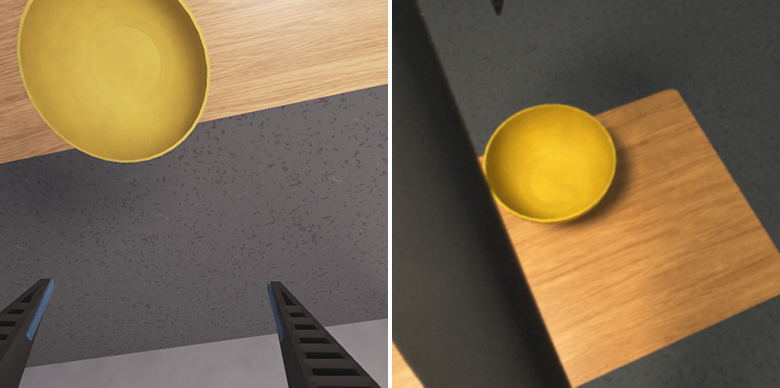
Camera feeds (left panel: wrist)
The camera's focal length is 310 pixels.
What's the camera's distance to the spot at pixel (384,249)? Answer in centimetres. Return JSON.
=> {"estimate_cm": 54.5}
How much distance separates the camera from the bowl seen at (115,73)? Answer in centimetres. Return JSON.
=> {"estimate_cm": 37.6}
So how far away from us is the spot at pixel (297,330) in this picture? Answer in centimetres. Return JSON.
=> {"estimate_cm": 11.0}
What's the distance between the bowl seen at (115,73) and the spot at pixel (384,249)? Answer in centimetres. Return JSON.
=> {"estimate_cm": 52.3}
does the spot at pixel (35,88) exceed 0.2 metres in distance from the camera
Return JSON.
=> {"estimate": true}
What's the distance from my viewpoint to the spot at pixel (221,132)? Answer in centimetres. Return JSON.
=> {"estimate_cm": 42.4}
